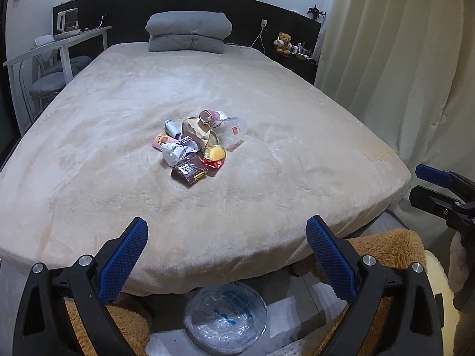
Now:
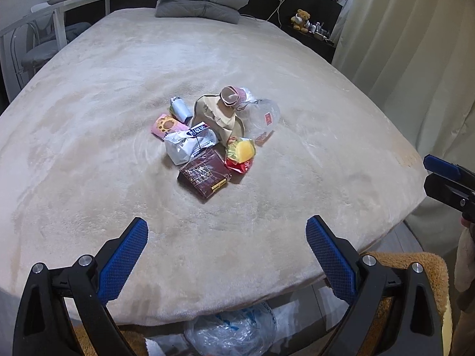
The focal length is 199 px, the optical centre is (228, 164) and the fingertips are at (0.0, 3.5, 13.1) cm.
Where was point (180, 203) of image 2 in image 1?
[173, 189]
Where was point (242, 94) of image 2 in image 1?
[215, 115]
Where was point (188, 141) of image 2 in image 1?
[177, 148]
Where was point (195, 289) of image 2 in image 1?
[183, 246]
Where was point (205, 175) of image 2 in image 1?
[189, 169]
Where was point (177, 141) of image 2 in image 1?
[169, 148]
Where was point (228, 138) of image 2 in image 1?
[205, 145]
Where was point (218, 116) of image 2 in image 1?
[198, 131]
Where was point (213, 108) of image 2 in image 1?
[194, 126]
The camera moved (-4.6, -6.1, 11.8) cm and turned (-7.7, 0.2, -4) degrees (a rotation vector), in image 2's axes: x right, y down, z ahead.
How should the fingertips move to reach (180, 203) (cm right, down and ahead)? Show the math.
Same point in image 1: (173, 189)
Lens distortion: small
Corrected for the turn = (173, 189) rotated by (7.7, -0.2, 4) degrees = (172, 158)
Parallax in y = 158 - 203 = -45 px
Pixels from centre = 158 - 164 = -6 px
Depth = (focal length · move down - pixels from centre · move ahead) / parallax = (199 · (-6.1) - (-6) · 11.8) / (-45) = (-1213.9 - (-70.8)) / (-45) = -1143.1 / (-45) = 25.4 cm
Right of the camera ≈ -6.2 cm
Down from the camera ≈ 5.1 cm
From the fingertips = (right, down, depth) - fingertips = (-6.2, 5.1, 25.4) - (0.0, 3.5, 13.1) = (-6.2, 1.6, 12.3) cm
Is that point where the fingertips would close? no
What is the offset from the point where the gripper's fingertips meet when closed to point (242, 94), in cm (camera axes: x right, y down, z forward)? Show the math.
Same point in image 1: (215, 115)
Lens distortion: small
Corrected for the turn = (215, 115) rotated by (7.7, -0.2, 4) degrees = (218, 85)
Parallax in x = 218 - 242 = -24 px
Pixels from centre = 218 - 228 = -10 px
Depth = (focal length · move right - pixels from centre · move ahead) / parallax = (199 · (-4.6) - (-10) · 11.8) / (-24) = (-915.4 - (-118)) / (-24) = -797.4 / (-24) = 33.2 cm
Right of the camera ≈ 2.4 cm
Down from the camera ≈ -12.4 cm
From the fingertips = (right, down, depth) - fingertips = (2.4, -12.4, 33.2) - (0.0, 3.5, 13.1) = (2.4, -15.9, 20.1) cm
Is that point where the fingertips would close? no
